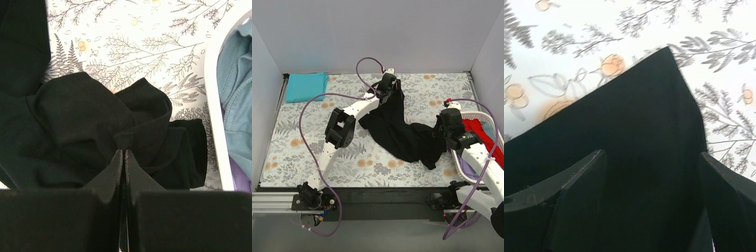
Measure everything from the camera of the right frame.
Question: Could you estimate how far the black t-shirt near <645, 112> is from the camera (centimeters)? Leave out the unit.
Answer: 19.4

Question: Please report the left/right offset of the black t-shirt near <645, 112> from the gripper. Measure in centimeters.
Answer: 0.5 to the left

